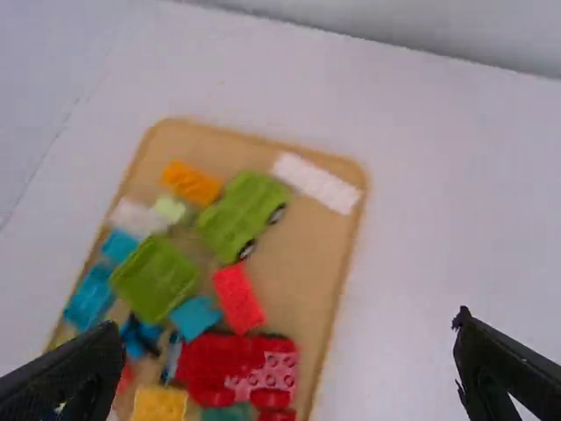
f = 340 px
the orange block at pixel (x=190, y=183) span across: 3.6 centimeters.
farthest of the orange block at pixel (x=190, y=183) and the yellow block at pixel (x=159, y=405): The orange block.
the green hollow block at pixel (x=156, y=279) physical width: 6.8 centimeters.
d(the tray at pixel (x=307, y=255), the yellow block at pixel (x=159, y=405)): 19.1 centimeters.
